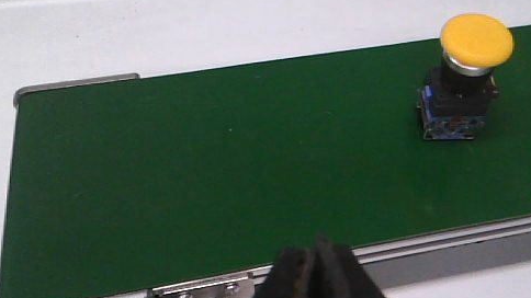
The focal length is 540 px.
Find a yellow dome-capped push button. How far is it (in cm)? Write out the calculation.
Location: (475, 39)
Edges: (441, 35), (514, 45)
Span in the image = √((514 - 441)² + (45 - 35)²) = 74 px
Actual span ≈ 3.7 cm
Depth = focal length × actual span / span in the image = 540 × 3.7 / 74 = 27.0 cm
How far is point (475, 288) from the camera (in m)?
0.354
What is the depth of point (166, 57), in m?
0.463
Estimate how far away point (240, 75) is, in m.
0.363
